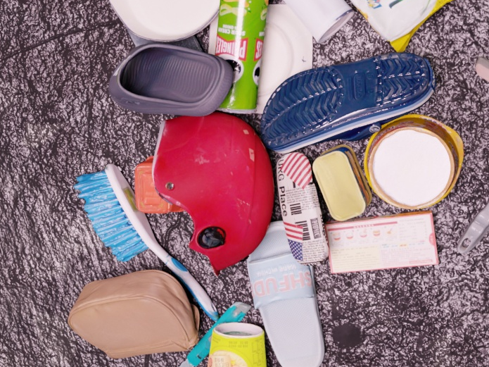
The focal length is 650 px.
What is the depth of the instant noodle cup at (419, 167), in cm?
88.9
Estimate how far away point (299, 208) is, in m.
0.892
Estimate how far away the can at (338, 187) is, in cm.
93.2
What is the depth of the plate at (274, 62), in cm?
97.0
